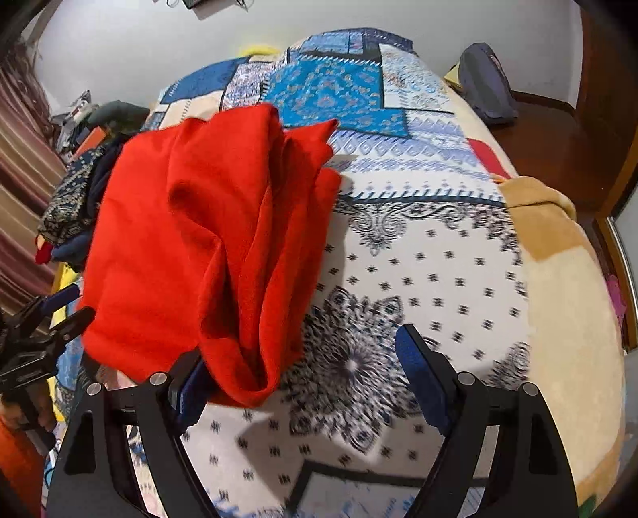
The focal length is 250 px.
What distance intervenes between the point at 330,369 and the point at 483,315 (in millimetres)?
107

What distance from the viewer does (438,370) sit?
74mm

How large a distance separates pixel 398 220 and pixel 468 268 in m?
0.07

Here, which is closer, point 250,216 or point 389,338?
point 250,216

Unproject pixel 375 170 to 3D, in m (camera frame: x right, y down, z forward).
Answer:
(0.056, -0.088, 0.230)

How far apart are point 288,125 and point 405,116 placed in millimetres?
177

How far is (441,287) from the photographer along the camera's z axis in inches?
6.16

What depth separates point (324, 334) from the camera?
157 millimetres

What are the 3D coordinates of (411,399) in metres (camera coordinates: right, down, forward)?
(0.056, 0.083, 0.123)

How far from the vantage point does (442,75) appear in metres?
1.00

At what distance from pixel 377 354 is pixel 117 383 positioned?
7.98 inches

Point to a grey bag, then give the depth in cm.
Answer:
(485, 89), 79.9 cm

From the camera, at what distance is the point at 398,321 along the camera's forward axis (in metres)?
0.15

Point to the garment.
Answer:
(207, 239)

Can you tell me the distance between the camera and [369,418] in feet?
0.40

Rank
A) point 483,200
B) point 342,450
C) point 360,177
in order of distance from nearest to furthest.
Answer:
1. point 342,450
2. point 483,200
3. point 360,177

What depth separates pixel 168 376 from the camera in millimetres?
66

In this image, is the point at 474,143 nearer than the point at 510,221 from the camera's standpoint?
No

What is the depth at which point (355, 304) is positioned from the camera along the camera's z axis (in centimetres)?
16.6
